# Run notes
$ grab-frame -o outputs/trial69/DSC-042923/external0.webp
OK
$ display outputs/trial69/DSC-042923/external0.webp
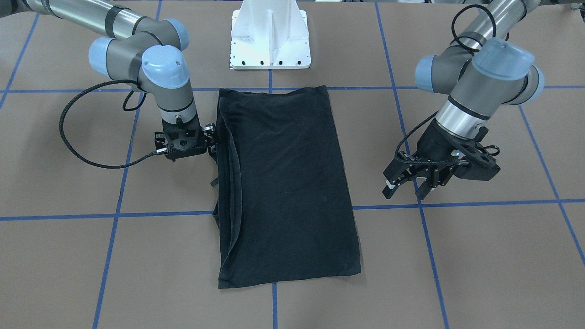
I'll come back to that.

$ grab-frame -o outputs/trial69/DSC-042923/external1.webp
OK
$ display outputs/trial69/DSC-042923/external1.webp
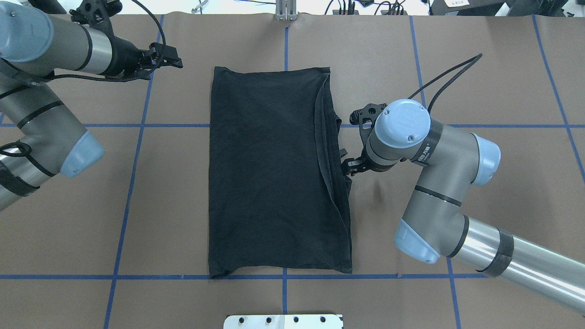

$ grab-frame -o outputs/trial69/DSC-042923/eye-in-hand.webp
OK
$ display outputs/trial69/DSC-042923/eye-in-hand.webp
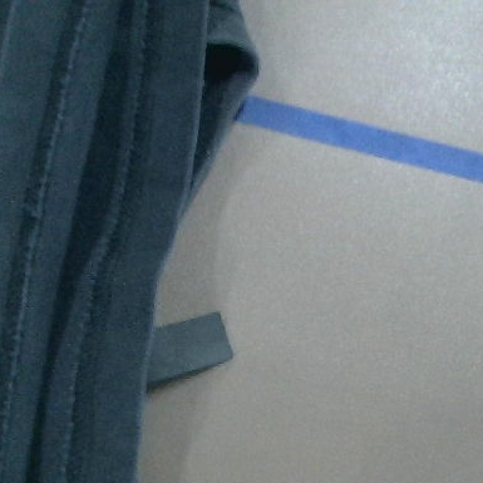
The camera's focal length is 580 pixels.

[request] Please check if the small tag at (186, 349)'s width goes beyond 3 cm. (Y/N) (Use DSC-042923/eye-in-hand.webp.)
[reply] N.
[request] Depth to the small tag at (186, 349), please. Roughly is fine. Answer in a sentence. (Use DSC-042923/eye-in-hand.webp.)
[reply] I'd say 18 cm.
